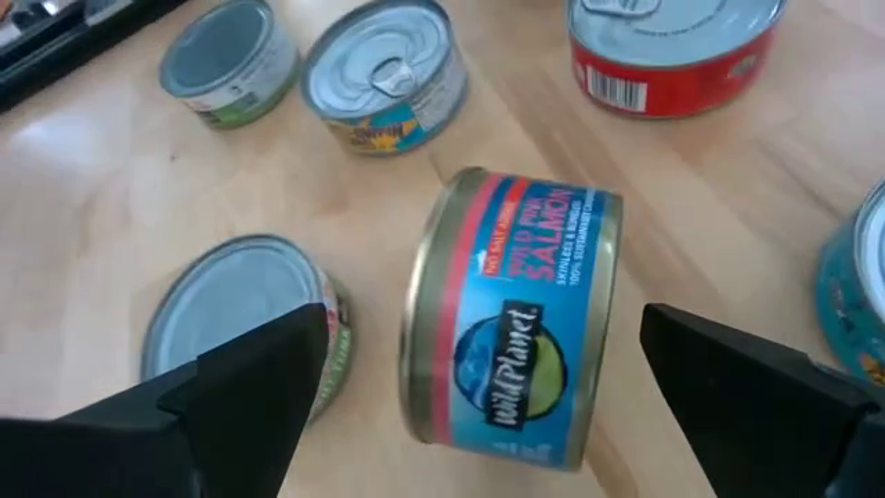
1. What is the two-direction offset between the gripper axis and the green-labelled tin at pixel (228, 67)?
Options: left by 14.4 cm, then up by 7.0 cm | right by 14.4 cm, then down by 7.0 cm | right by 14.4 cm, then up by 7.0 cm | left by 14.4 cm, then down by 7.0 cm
left by 14.4 cm, then up by 7.0 cm
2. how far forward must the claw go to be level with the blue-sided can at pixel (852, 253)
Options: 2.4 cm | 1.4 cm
2.4 cm
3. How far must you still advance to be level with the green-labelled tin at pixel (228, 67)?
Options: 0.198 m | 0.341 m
0.198 m
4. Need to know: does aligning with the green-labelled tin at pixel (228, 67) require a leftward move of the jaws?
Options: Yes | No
Yes
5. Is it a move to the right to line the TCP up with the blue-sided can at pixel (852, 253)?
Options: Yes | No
Yes
